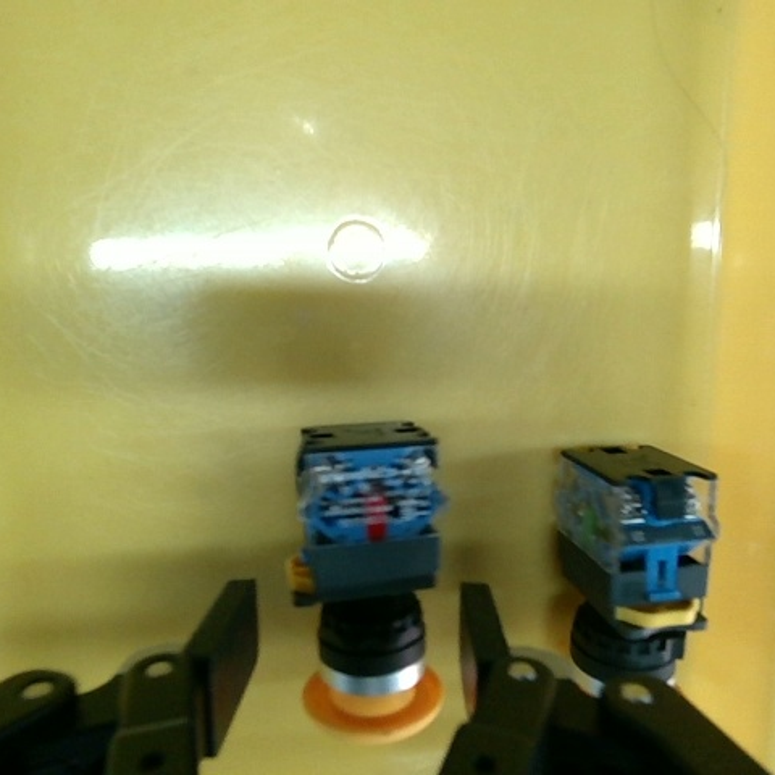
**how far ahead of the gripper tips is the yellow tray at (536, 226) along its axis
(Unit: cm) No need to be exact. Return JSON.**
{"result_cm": 3}

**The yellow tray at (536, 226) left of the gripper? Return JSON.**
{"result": false}

